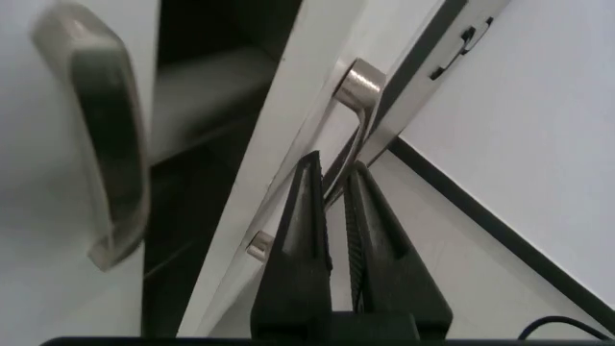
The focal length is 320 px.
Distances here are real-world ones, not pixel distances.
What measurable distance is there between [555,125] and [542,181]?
161 millimetres

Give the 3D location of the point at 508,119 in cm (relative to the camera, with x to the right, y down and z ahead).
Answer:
(54.7, -15.1, 82.8)

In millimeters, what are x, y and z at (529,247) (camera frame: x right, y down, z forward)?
(664, 210, 907)

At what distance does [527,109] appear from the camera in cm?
80.5

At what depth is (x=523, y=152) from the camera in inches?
33.35

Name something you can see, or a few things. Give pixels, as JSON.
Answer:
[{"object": "handle", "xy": [361, 86]}]

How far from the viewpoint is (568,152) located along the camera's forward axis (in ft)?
2.706

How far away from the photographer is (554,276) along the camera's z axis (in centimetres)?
90.5

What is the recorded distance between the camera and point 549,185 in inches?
34.31

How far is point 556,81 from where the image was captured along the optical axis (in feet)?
2.478

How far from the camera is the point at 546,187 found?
87.4 centimetres

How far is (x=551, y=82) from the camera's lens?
76.2 cm
